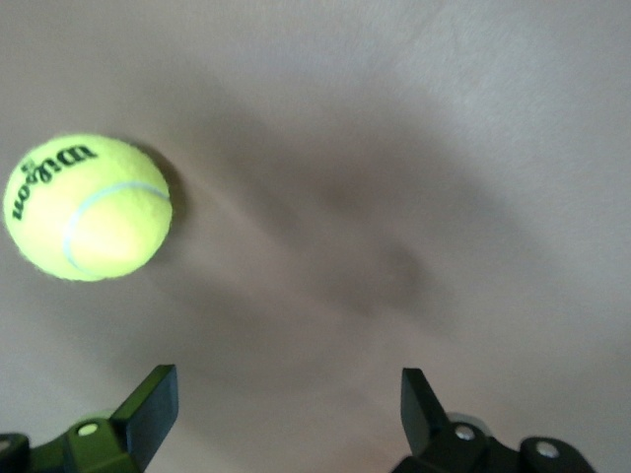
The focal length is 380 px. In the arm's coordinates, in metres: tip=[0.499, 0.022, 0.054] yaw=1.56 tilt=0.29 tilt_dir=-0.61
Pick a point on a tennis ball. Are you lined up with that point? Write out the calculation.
Tennis ball: at (87, 207)
Where the gripper would land: (314, 308)
Offset right in the picture ≈ -0.087 m
Offset up in the picture ≈ 0.071 m
Picture right, in the arm's axes = (cos(yaw), sin(yaw)) = (cos(1.56), sin(1.56)) = (0.011, 1.000)
Picture up, in the arm's axes = (-sin(yaw), cos(yaw)) = (-1.000, 0.011)
Move = offset right · picture right + offset up · picture up = -0.087 · (0.011, 1.000) + 0.071 · (-1.000, 0.011) = (-0.072, -0.086) m
Target = tip + move = (0.499, 0.022) + (-0.072, -0.086) = (0.427, -0.064) m
Distance to move = √((-0.072)² + (-0.086)²) = 0.112 m
Lined up (within 0.02 m)? 0.112 ≥ 0.02, so no
